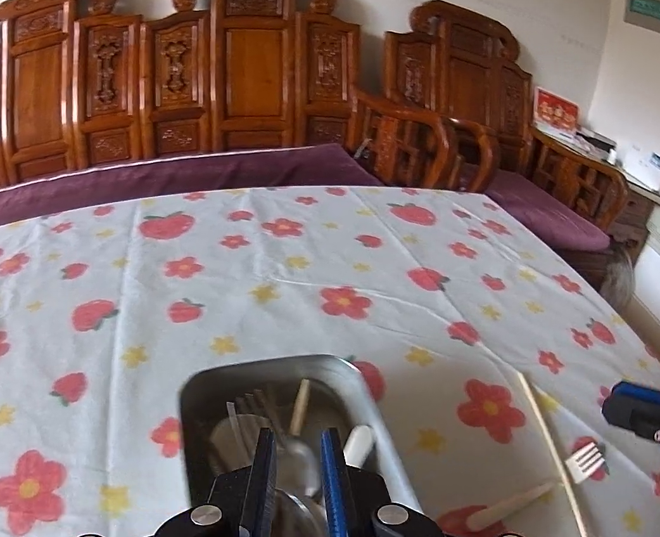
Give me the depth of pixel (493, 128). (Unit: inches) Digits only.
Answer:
56.6
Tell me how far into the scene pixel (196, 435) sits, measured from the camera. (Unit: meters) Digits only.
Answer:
0.215
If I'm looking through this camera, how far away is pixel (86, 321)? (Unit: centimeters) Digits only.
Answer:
33.3
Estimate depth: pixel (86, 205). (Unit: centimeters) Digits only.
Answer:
79.6
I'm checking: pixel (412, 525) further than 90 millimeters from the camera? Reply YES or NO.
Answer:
NO
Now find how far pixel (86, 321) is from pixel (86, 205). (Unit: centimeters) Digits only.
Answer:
61.0
